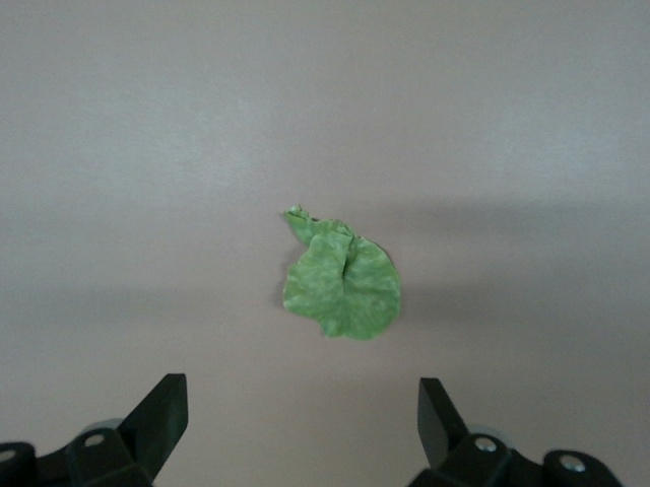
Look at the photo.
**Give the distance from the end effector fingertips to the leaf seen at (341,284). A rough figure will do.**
My estimate: 21 cm.

